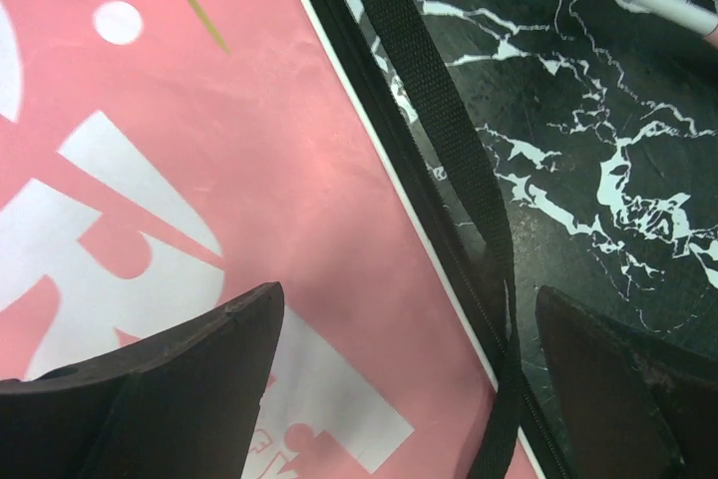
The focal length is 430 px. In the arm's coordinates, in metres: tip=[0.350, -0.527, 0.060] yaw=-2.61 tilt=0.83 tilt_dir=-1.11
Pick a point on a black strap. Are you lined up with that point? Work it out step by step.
Black strap: at (415, 59)
Where the gripper would land if lowered straight down: (405, 285)
Offset right in the picture ≈ 0.003 m
Offset up in the picture ≈ 0.091 m
Picture right, in the arm's axes = (cos(yaw), sin(yaw)) = (cos(-2.61), sin(-2.61)) = (-0.862, -0.507)
Picture up, in the arm's axes = (-sin(yaw), cos(yaw)) = (0.507, -0.862)
Move = offset right × picture right + offset up × picture up = 0.003 × (-0.862, -0.507) + 0.091 × (0.507, -0.862) = (0.044, -0.080) m
Goal = tip + move = (0.350, -0.527) + (0.044, -0.080) = (0.394, -0.607) m
Length of the move = √(0.044² + (-0.080)²) = 0.091 m
Lined up (within 0.02 m)? 0.091 ≥ 0.02, so no
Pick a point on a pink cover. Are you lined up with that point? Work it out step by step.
Pink cover: at (194, 180)
Where the gripper would land if lowered straight down: (405, 285)
Offset right in the picture ≈ -0.079 m
Offset up in the picture ≈ 0.039 m
Picture right, in the arm's axes = (cos(yaw), sin(yaw)) = (cos(-2.61), sin(-2.61)) = (-0.862, -0.507)
Picture up, in the arm's axes = (-sin(yaw), cos(yaw)) = (0.507, -0.862)
Move = offset right × picture right + offset up × picture up = -0.079 × (-0.862, -0.507) + 0.039 × (0.507, -0.862) = (0.088, 0.006) m
Goal = tip + move = (0.350, -0.527) + (0.088, 0.006) = (0.438, -0.521) m
Length of the move = √(0.088² + 0.006²) = 0.088 m
Lined up (within 0.02 m)? 0.088 ≥ 0.02, so no
